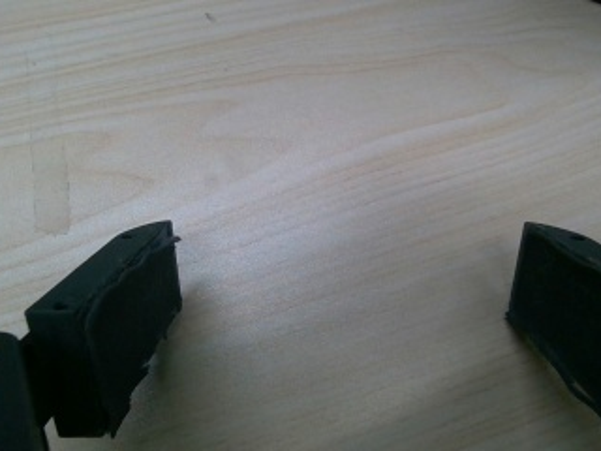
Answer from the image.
Prompt: How far away does pixel (143,143) sit from the point where this was shot? Roughly is fine.
Response: The picture puts pixel (143,143) at a depth of 13 centimetres.

Prompt: Pixel (333,303) and pixel (551,275): which one is nearer to the camera?
Response: Measured from the camera, the closer of pixel (333,303) and pixel (551,275) is pixel (551,275).

Prompt: From where the camera stands, is pixel (32,254) or pixel (177,85) closer?
Response: Of pixel (32,254) and pixel (177,85), the shallower in depth is pixel (32,254).

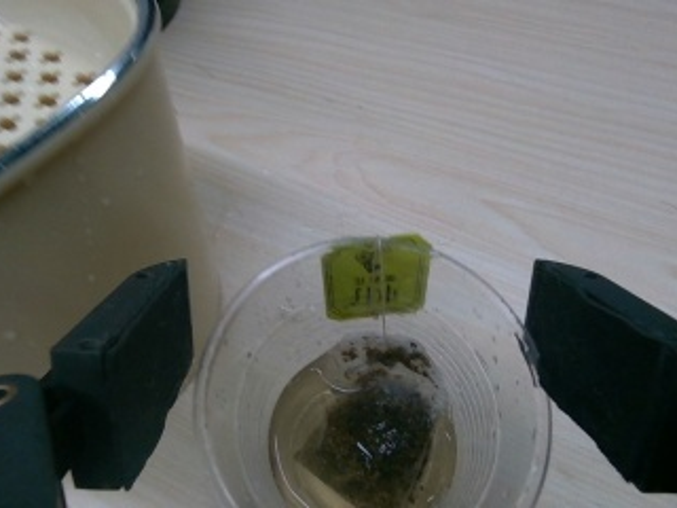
Prompt: How far away does pixel (358,212) sit from the point where this was shot? Roughly is fine.
Response: The picture puts pixel (358,212) at a depth of 24 centimetres.

Prompt: Pixel (53,60) and pixel (532,37): which one is nearer to the camera?
Response: Measured from the camera, the closer of pixel (53,60) and pixel (532,37) is pixel (53,60).

Prompt: From where the camera stands, is pixel (320,240) or pixel (538,77) closer?
Response: Of pixel (320,240) and pixel (538,77), the shallower in depth is pixel (320,240).

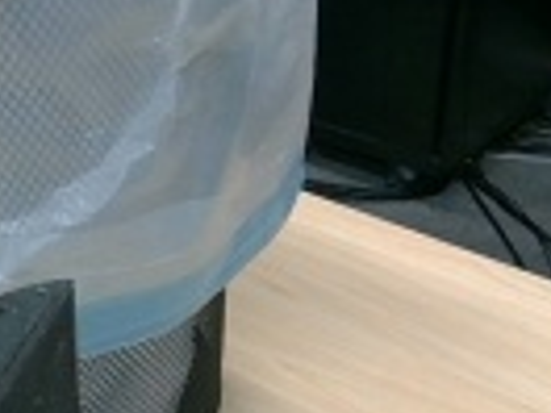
Prompt: How far away does pixel (381,193) sit from the point where this was shot? Roughly is fine.
Response: The picture puts pixel (381,193) at a depth of 202 centimetres.

Prompt: Pixel (290,285) and pixel (139,356): which one is nearer to the camera?
Response: Measured from the camera, the closer of pixel (290,285) and pixel (139,356) is pixel (139,356).

Prompt: From where the camera stands, is pixel (465,181) or pixel (2,314) closer?
Response: Of pixel (465,181) and pixel (2,314), the shallower in depth is pixel (2,314).

